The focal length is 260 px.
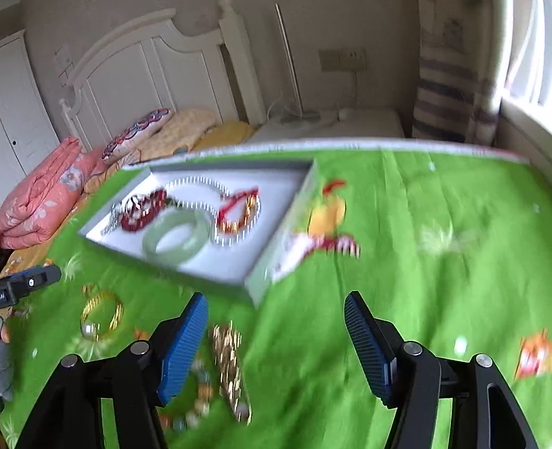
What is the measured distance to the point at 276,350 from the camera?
0.16m

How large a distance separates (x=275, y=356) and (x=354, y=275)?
8.5cm

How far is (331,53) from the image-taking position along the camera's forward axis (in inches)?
31.39

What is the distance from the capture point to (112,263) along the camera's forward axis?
26.8 cm

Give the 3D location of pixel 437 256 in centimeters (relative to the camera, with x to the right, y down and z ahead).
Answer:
(13.2, 2.5, 18.1)

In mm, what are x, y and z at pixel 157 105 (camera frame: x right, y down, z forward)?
(-602, -612, 1116)

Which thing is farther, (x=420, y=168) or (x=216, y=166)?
(x=216, y=166)

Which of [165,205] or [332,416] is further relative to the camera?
[165,205]

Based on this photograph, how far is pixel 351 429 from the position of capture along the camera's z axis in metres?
0.11

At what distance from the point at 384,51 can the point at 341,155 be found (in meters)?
0.73

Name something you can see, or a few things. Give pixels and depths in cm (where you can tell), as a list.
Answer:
- pearl necklace (199, 182)
- dark red bead bracelet (147, 210)
- pale green bangle (176, 239)
- multicoloured bead bracelet (193, 413)
- gold bangle (101, 315)
- white nightstand (337, 124): 80.2 cm

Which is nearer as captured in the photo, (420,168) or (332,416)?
(332,416)

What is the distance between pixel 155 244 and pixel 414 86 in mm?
988

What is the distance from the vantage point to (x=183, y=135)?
0.93m

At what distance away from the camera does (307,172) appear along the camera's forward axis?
0.29 meters

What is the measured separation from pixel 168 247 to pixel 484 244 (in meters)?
0.31

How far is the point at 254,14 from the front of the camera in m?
0.76

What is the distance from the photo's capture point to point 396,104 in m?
0.84
